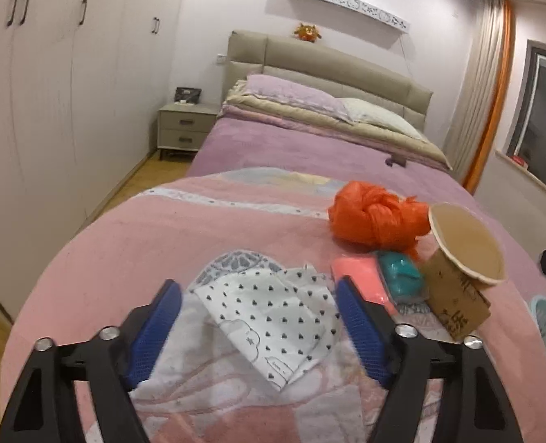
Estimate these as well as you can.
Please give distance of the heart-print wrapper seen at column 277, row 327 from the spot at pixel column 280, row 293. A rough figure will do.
Roughly 2 centimetres
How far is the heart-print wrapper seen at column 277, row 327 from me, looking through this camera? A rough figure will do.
Roughly 15 centimetres
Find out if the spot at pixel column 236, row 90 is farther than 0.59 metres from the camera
Yes
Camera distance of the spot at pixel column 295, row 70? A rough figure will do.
Roughly 170 centimetres
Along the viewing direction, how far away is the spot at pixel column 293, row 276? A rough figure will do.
Roughly 17 centimetres
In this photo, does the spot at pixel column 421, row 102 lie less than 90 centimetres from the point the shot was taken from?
No
